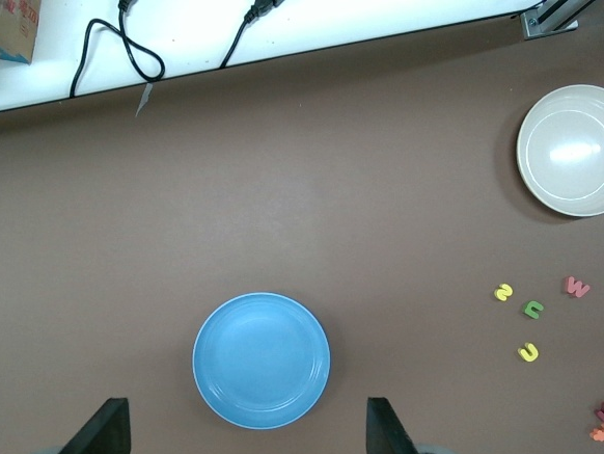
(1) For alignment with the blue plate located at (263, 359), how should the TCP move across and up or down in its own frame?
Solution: left 0.8 cm; down 13.3 cm
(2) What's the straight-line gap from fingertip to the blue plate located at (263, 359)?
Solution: 44.4 cm
